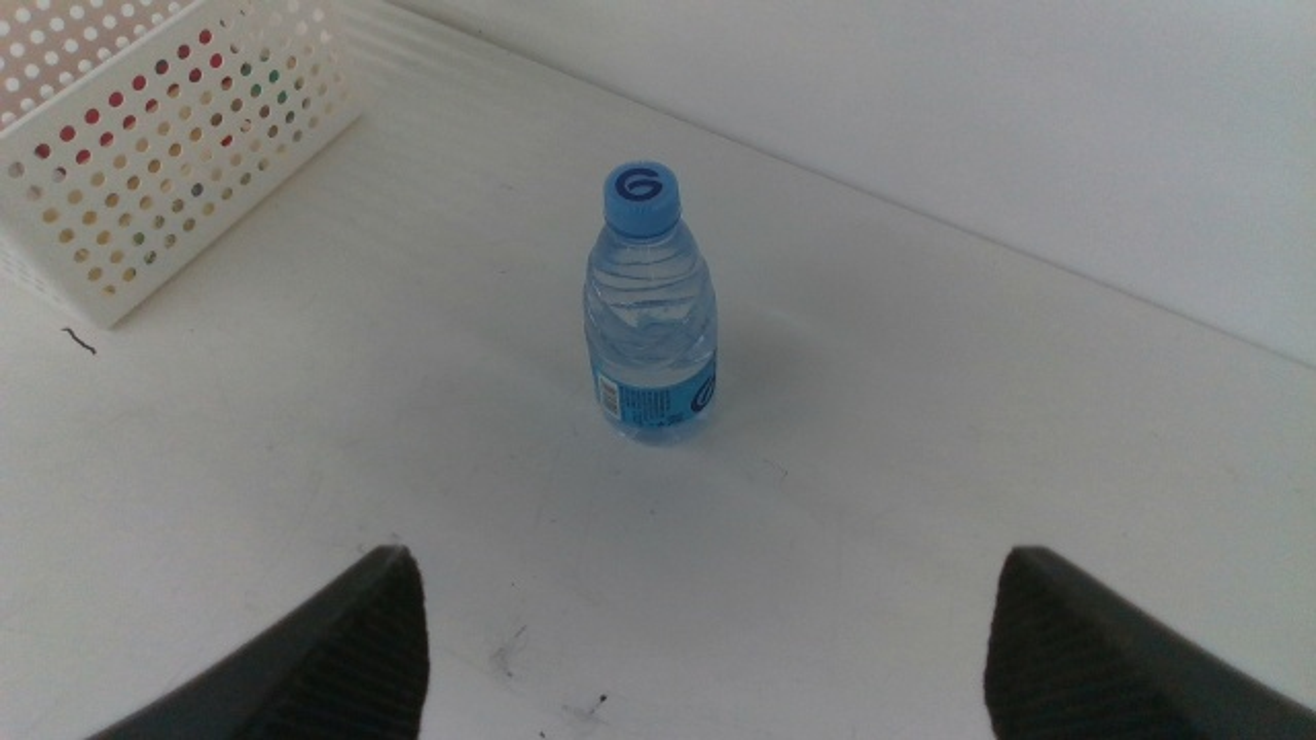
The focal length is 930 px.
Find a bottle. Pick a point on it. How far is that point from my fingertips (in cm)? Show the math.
Where the fingertips would meet: at (709, 616), depth ≈ 11.9 cm
Bottle: at (650, 301), depth ≈ 40.6 cm
Forward = object depth − fingertip depth = 40.6 − 11.9 = 28.7 cm
Right of the fingertips ≈ -1.0 cm
Down from the fingertips ≈ -6.1 cm
Distance = √(forward² + right² + down²) = √(28.7² + (-1.0)² + (-6.1)²) = 29.4 cm
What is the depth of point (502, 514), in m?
0.47
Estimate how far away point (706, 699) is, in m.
0.42
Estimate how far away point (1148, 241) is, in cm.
52.2
